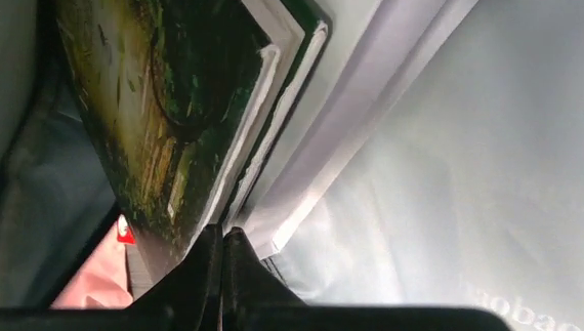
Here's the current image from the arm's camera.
From the lens, the point at (x=176, y=274) is about 10 cm away.
From the camera's viewpoint, the farther of the point at (x=233, y=255) and the point at (x=125, y=264) is the point at (x=125, y=264).
The distance from the camera to the point at (x=185, y=304) comes out to 8 cm.
A string stretched from the point at (x=123, y=323) to the point at (x=360, y=322) would measure 2 cm.
